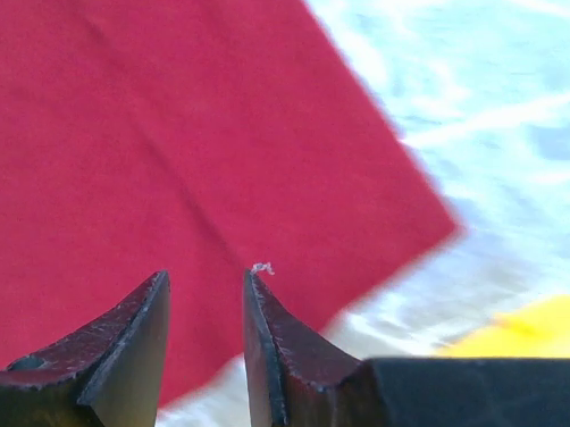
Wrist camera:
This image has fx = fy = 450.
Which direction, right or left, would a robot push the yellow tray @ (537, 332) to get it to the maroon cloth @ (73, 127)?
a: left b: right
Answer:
a
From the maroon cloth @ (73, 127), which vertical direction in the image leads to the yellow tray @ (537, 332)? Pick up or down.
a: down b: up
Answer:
a
